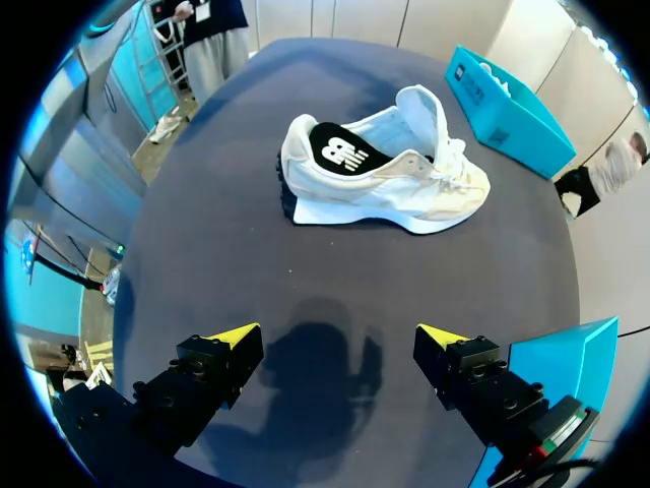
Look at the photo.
<question>Tell me if pixel (461, 292) is farther away than the shoe located at (381, 173). Answer in JSON.</question>
<answer>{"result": true}</answer>
<question>Not the pixel distance, the real one: how far is pixel (218, 263) from the shoe located at (381, 173)? Measure in centimetres. Answer in JSON.</question>
<answer>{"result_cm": 21.7}</answer>
<question>What is the depth value of pixel (264, 187)? Measure in centimetres. Answer in JSON.</question>
<answer>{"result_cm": 27.8}</answer>
<question>Quick sanity check: pixel (218, 263) more than 10 centimeters out from the camera? Answer in JSON.</question>
<answer>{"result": true}</answer>
